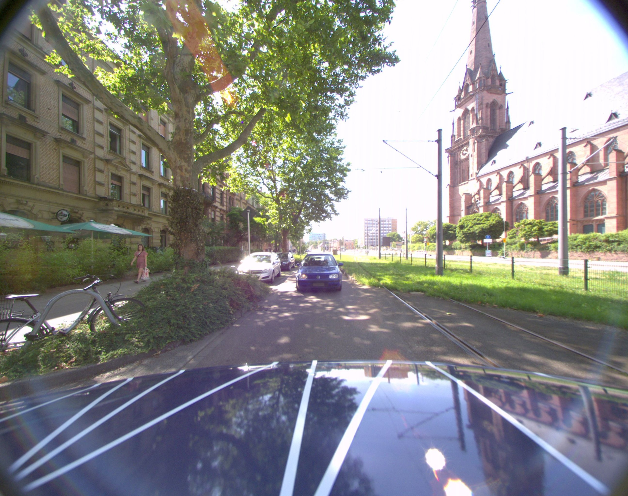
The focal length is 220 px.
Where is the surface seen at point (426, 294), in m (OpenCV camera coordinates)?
(3.84, 1.50, 7.61)

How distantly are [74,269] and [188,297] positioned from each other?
292 inches

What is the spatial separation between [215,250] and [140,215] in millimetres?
6159

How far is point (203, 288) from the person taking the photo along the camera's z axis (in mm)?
5671

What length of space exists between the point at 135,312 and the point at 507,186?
63278mm

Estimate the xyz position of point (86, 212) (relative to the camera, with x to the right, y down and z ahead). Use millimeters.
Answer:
(-15270, -2531, 14744)

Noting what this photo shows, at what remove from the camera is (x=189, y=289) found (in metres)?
5.18

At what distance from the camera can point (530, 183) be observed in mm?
42510

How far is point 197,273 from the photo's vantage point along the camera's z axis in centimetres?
605

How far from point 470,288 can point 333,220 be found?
18774 millimetres

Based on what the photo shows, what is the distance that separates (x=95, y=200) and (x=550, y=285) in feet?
85.3

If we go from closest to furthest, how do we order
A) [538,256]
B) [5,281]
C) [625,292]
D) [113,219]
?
[5,281] < [625,292] < [113,219] < [538,256]

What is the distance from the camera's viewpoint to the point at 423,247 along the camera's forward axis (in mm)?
61463

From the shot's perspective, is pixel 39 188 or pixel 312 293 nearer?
pixel 312 293

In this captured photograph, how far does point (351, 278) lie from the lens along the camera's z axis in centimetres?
1142

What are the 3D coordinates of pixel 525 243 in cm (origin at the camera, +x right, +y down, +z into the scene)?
(2962, -104, 3102)

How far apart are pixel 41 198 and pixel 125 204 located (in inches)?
168

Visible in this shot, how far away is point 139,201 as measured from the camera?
62.7 ft

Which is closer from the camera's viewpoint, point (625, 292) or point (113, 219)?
point (625, 292)

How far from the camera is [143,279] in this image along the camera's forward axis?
33.1 ft

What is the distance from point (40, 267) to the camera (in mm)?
7530

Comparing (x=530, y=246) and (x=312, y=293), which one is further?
(x=530, y=246)

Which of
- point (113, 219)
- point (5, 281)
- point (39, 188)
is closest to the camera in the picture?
point (5, 281)
